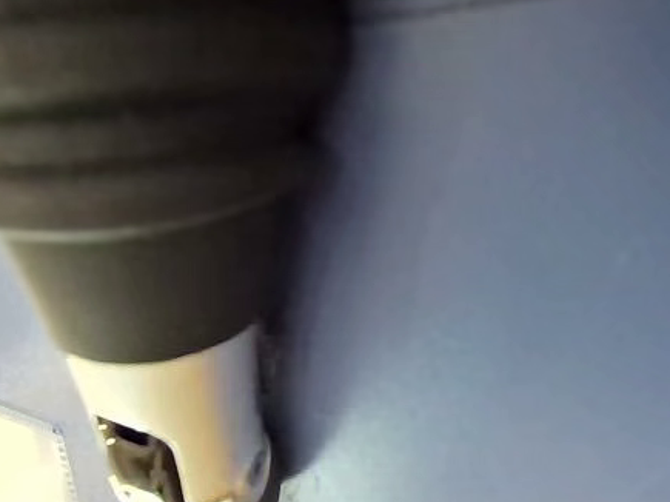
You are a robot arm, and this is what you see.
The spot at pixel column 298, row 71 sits 66 mm from the camera.
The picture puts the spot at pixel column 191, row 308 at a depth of 67 mm.
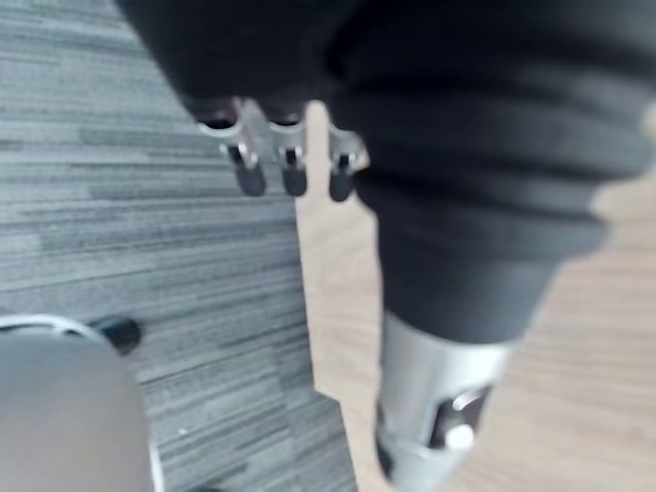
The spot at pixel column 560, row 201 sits 42 mm from the camera.
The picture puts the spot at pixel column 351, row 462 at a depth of 645 mm.
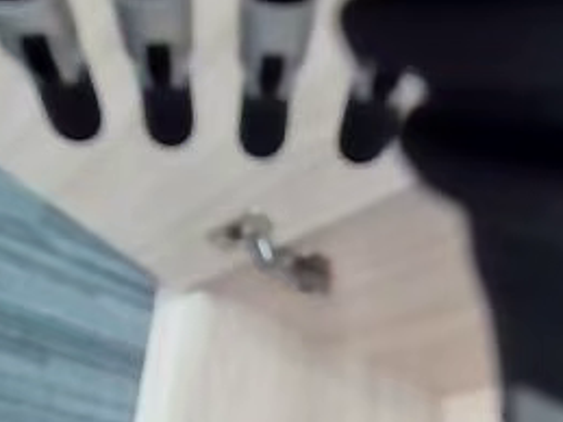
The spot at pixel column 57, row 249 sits 538 mm from the camera.
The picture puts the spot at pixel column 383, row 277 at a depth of 497 mm.
